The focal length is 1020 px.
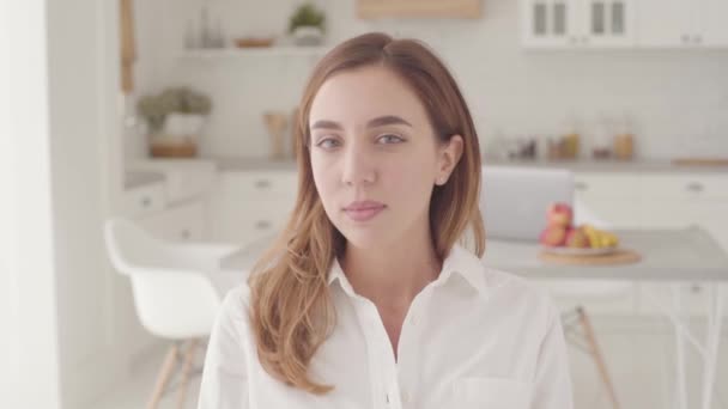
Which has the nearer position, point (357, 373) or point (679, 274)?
point (357, 373)

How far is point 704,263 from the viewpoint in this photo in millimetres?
2791

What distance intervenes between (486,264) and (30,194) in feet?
5.94

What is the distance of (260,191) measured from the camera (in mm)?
5770

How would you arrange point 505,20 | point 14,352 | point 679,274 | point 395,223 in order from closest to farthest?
point 395,223
point 679,274
point 14,352
point 505,20

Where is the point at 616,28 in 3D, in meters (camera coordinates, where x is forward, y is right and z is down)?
(5.74, 1.41, -0.99)

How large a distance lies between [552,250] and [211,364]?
1.62m

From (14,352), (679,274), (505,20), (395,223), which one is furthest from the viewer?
(505,20)

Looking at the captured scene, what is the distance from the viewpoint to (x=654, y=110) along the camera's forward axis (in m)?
6.12

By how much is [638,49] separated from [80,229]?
140 inches

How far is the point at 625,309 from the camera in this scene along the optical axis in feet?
18.1

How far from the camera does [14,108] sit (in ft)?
12.0

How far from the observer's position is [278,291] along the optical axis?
4.98 ft

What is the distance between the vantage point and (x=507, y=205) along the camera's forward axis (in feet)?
10.5

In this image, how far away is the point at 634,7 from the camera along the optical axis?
569 centimetres

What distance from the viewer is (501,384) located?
149cm

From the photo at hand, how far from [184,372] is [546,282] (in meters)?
1.42

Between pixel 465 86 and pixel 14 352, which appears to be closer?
pixel 14 352

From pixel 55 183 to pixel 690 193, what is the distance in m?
3.30

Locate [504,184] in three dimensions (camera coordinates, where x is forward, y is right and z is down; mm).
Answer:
(3174, 436, -61)

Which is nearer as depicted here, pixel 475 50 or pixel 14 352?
pixel 14 352

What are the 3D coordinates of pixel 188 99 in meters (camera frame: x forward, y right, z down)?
(5.94, -1.02, -0.61)

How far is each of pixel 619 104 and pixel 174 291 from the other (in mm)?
3620
